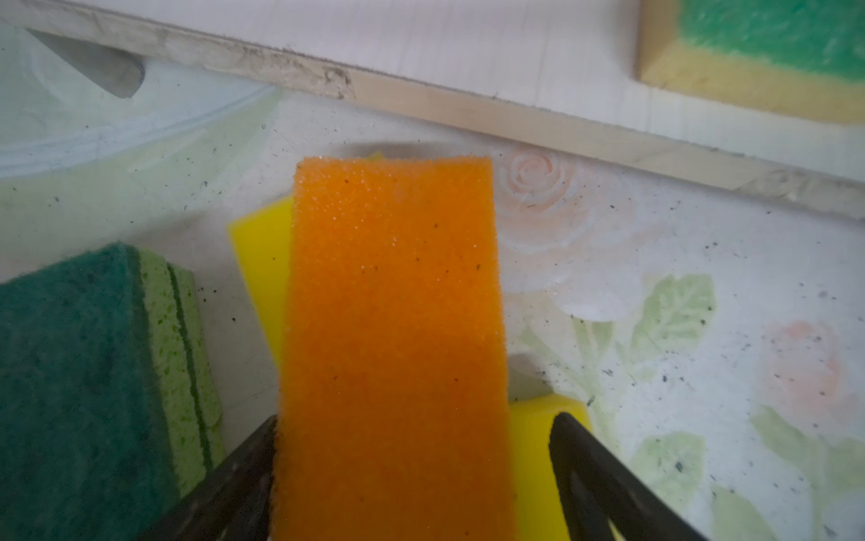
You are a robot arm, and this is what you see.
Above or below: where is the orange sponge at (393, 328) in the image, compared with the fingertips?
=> Above.
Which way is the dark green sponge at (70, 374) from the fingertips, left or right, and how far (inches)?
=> 4.4 inches to the left.
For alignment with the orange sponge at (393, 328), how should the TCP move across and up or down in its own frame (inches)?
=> 0.3 inches to the left; 1.2 inches up.
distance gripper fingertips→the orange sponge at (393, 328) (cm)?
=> ~3.3 centimetres.
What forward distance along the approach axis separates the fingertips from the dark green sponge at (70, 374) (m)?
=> ~0.012 metres.
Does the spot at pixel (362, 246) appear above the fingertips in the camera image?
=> Yes.
